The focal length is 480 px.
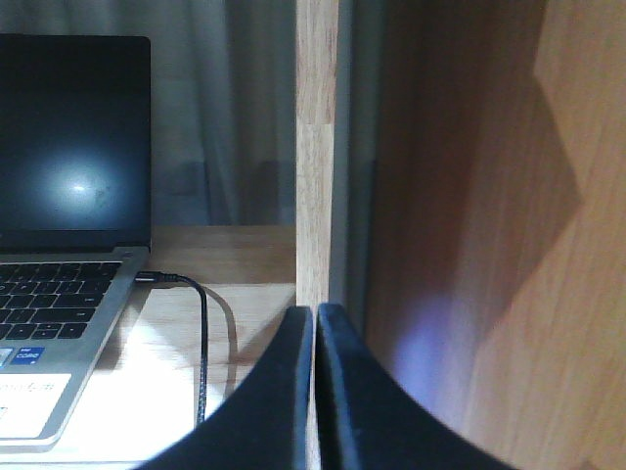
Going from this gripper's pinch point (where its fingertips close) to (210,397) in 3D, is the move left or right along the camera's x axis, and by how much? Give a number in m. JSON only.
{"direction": "left", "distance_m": 0.072}

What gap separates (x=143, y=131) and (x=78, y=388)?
277 mm

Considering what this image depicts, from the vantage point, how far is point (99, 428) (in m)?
0.32

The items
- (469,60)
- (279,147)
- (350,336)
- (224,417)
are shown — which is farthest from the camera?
(279,147)

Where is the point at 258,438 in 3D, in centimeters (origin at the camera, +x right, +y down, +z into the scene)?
(-0.7, 2.9, 6.5)

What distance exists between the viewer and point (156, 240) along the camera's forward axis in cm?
54.0

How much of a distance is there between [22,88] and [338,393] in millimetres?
532

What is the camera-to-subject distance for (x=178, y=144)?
2.040ft

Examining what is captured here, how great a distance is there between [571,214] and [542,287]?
0.06 metres

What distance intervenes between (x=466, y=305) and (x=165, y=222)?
41.7cm

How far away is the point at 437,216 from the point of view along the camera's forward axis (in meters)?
0.47

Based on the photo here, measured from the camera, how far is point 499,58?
14.07 inches

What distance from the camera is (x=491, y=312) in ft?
1.26

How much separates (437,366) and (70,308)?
1.160 feet

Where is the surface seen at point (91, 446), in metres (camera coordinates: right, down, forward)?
(-0.149, 0.153, 0.328)

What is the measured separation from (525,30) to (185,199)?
0.47 meters

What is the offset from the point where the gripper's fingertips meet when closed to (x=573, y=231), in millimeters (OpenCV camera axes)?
(156, -23, 173)

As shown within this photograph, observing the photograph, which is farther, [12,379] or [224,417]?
[12,379]

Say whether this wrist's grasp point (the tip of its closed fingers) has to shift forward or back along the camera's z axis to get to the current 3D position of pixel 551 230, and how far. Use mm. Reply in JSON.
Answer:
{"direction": "forward", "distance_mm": 190}

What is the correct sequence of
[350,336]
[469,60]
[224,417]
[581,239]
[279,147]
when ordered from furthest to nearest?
[279,147]
[469,60]
[581,239]
[350,336]
[224,417]

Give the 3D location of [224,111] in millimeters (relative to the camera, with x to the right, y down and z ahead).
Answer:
(-112, -136, 611)

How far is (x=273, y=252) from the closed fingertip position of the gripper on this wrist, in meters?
0.41

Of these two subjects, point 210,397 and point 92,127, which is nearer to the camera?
point 210,397

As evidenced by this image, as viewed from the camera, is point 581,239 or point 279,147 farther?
point 279,147

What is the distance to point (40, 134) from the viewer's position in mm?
497

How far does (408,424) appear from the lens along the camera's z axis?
0.228 feet

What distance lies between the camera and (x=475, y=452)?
6.2 centimetres
